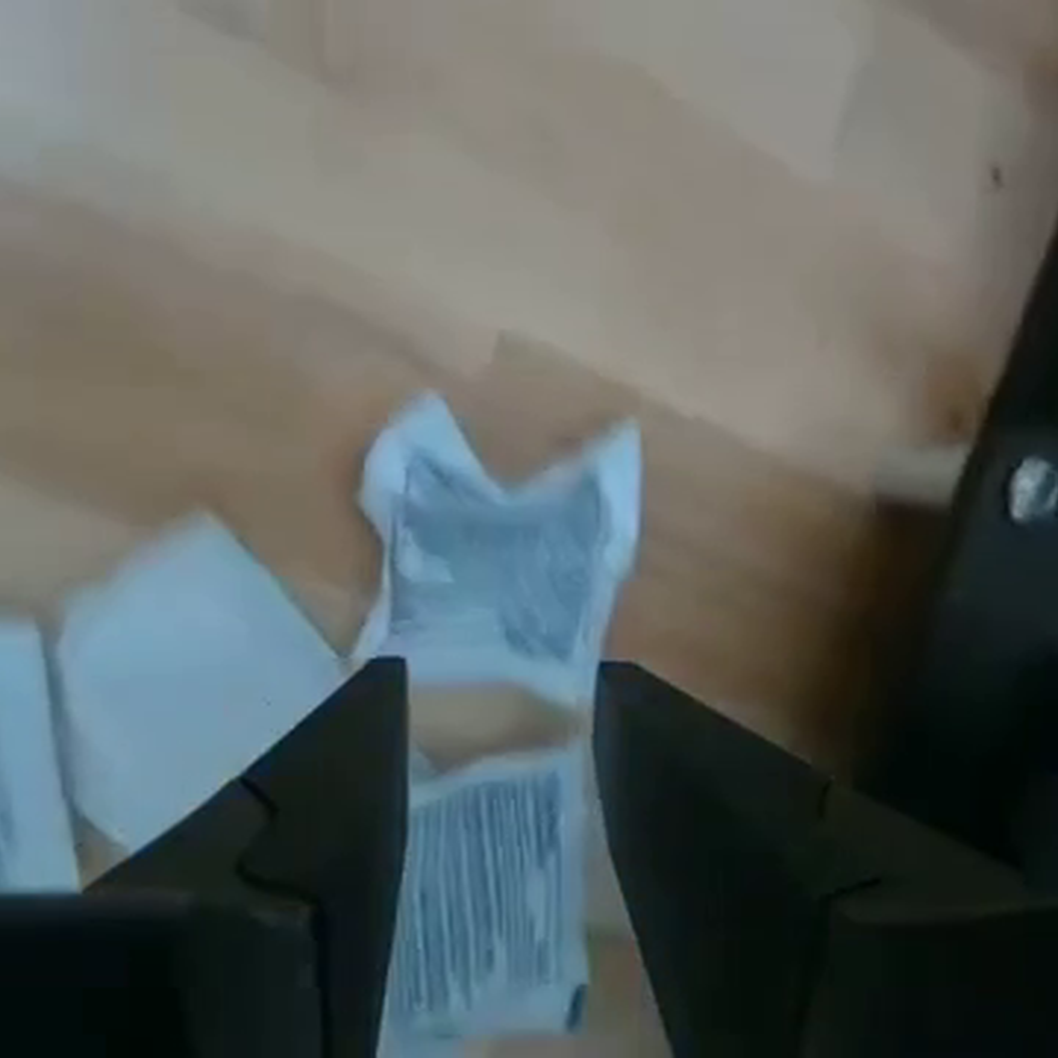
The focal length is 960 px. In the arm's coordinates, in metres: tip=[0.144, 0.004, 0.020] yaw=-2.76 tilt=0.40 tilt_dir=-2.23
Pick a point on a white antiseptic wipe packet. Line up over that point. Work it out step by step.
White antiseptic wipe packet: pixel (506, 571)
Where the gripper would land: (419, 633)
Gap right in the picture ≈ 0.013 m
Gap up in the picture ≈ 0.008 m
Picture right, in the arm's axes = (cos(yaw), sin(yaw)) = (cos(-2.76), sin(-2.76)) = (-0.928, -0.372)
Picture up, in the arm's axes = (-sin(yaw), cos(yaw)) = (0.372, -0.928)
Move = gap right × picture right + gap up × picture up = 0.013 × (-0.928, -0.372) + 0.008 × (0.372, -0.928) = (-0.009, -0.012) m
New position = tip + move = (0.144, 0.004) + (-0.009, -0.012) = (0.135, -0.008) m
Length of the move = √((-0.009)² + (-0.012)²) = 0.015 m
Already lined up (within 0.02 m)? 0.015 < 0.02, so yes
